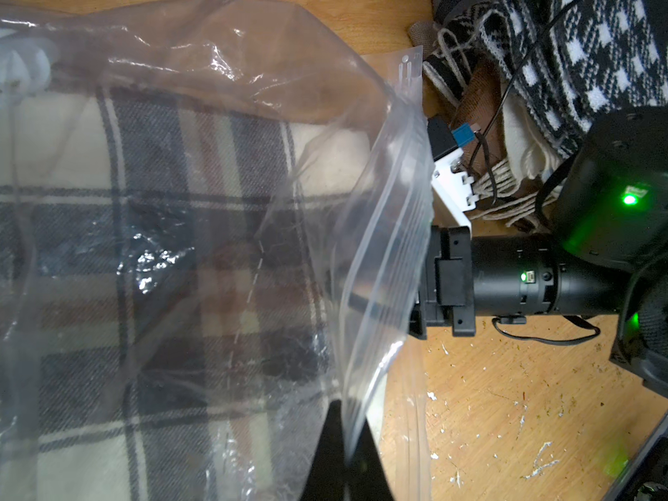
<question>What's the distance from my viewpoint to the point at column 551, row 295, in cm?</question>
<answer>16.8cm</answer>
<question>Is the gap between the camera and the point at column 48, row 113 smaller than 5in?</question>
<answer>Nope</answer>
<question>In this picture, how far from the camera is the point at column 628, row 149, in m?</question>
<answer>0.126m</answer>
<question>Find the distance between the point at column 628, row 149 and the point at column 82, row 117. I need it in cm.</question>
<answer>29.8cm</answer>
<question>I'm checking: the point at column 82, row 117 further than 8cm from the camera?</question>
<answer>Yep</answer>
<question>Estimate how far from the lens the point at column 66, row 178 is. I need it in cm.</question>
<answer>16.5cm</answer>
